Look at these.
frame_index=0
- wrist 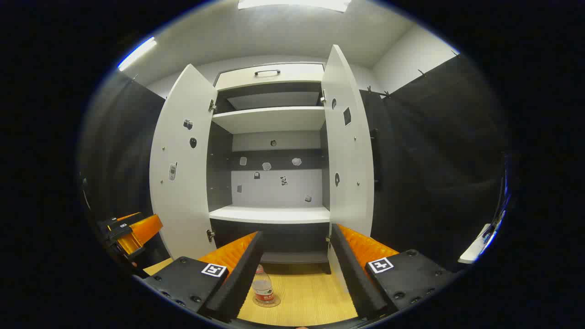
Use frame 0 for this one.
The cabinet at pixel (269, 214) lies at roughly 21.9 in from the camera.
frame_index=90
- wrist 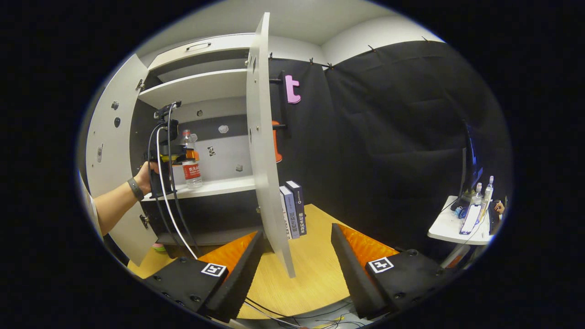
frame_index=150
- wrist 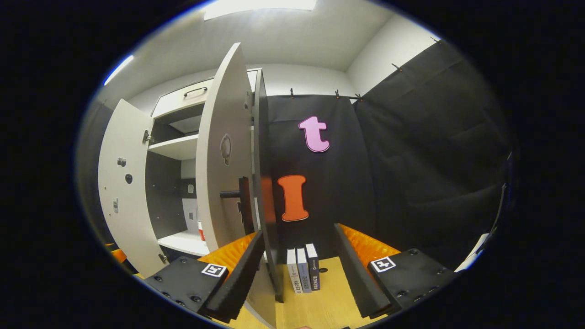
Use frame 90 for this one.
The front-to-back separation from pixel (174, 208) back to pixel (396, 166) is 8.3 in.
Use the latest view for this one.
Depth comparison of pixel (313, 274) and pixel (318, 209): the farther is pixel (318, 209).
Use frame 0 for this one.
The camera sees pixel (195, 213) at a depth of 16.4 in.
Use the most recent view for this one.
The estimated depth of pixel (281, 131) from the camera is 33.4 in.
